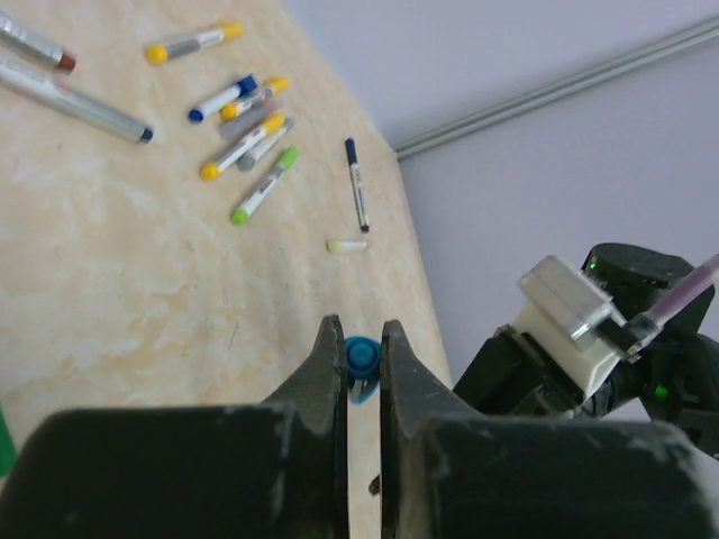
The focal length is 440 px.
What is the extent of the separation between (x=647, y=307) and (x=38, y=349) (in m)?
0.31

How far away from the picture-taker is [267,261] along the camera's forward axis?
337mm

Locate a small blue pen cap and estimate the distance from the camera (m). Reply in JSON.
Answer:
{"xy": [362, 358], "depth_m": 0.103}

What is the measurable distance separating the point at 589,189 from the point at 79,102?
82.1cm

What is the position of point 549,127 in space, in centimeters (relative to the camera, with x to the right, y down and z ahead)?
(36.3, -28.1, 85.9)

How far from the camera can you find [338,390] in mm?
86

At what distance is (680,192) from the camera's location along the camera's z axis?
2.466 ft

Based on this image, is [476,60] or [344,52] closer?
[344,52]

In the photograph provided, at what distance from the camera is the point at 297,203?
1.355 ft

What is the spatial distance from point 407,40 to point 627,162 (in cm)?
45.9

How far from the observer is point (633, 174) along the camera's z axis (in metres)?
0.79

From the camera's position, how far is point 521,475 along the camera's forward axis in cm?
3.1

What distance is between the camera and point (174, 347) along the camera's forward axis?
228mm

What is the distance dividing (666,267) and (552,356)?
0.321ft

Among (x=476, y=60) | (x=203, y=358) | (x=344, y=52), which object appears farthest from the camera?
(x=476, y=60)

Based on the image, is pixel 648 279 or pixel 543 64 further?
pixel 543 64

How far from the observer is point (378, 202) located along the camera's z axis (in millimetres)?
680

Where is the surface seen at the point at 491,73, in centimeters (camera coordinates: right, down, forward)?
(22.6, -35.3, 78.2)
